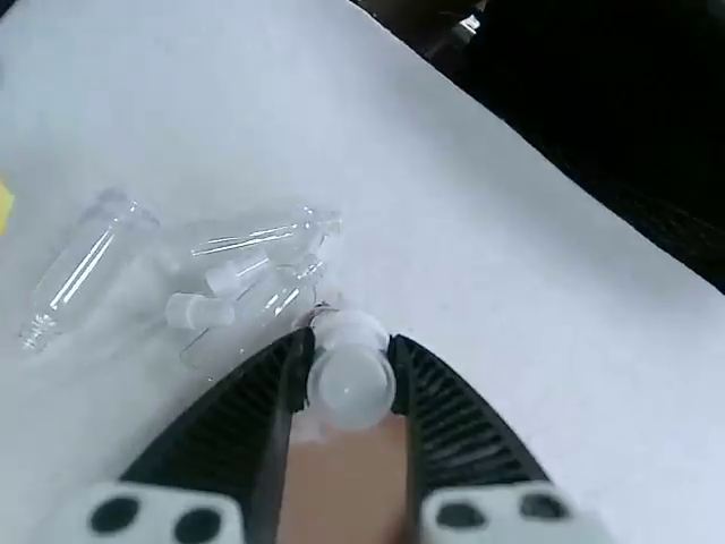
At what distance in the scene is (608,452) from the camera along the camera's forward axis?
0.363m

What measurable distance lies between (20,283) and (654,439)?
1.494 feet

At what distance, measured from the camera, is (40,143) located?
1.281 feet

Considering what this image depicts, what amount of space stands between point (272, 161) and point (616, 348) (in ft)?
0.995

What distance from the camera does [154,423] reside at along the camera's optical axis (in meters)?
0.330

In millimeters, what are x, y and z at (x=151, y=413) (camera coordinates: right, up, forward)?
(-132, -95, 332)

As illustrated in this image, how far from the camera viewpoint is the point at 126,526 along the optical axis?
0.070 m

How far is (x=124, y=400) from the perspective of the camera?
1.090ft

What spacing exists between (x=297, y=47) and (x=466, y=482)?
44.6 cm

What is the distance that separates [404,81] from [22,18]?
328 mm

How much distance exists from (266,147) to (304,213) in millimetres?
66

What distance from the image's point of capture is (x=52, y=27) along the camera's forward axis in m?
0.431

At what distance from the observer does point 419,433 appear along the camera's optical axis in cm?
9.4

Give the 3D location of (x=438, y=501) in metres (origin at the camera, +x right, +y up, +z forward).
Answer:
(0.012, -0.035, 0.076)

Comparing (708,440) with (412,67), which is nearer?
(708,440)

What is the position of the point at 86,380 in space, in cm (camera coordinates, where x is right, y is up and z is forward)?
(-17.4, -7.4, 33.4)

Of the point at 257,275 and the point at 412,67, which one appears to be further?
the point at 412,67

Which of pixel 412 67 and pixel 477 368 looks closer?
pixel 477 368

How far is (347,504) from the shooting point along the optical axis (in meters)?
0.327

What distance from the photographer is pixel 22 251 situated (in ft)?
1.175

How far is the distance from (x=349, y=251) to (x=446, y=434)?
0.303m
